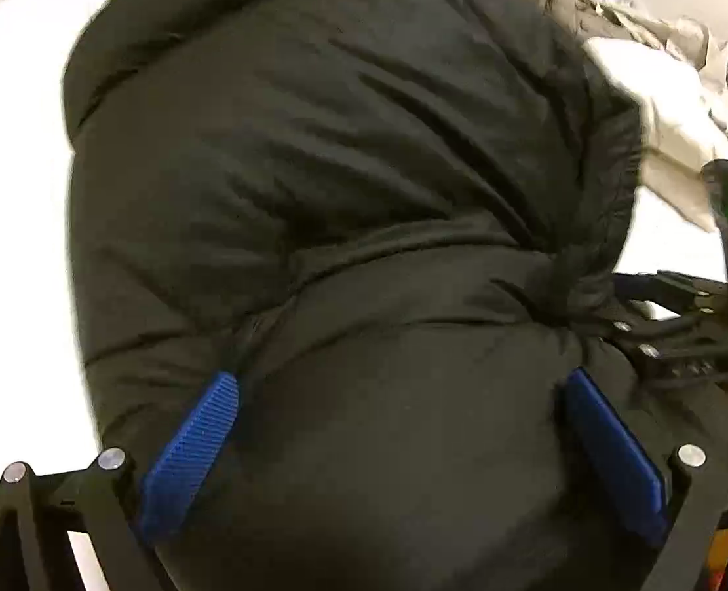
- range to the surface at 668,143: 32.4 cm
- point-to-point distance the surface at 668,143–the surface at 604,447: 42.2 cm
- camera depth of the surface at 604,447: 7.9 cm
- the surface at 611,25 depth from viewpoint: 62.5 cm
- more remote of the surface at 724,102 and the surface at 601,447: The surface at 724,102
